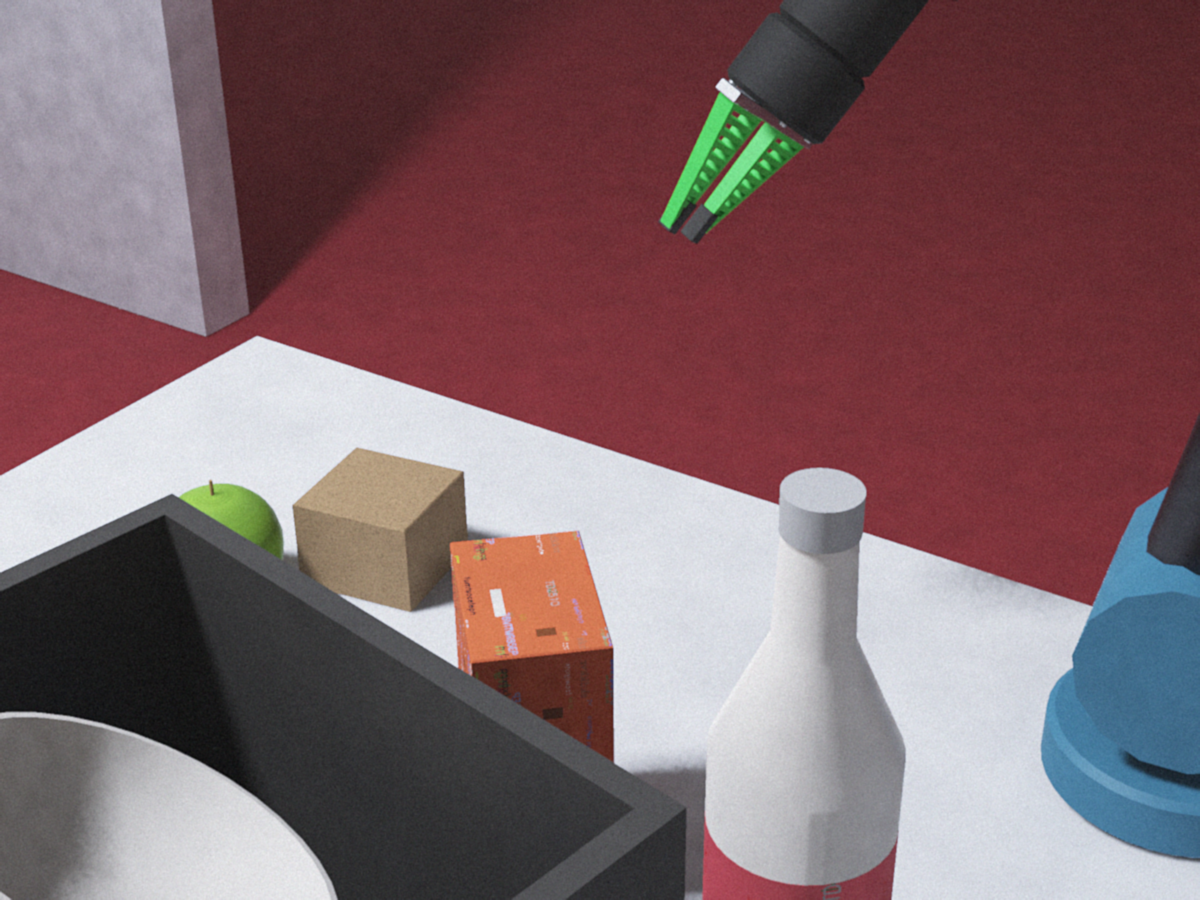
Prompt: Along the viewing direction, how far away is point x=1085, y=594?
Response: 225.9 cm

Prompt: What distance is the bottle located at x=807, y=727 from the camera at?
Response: 63.7 cm

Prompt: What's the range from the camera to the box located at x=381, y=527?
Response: 104.6 cm

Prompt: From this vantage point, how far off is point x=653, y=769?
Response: 94.3 cm

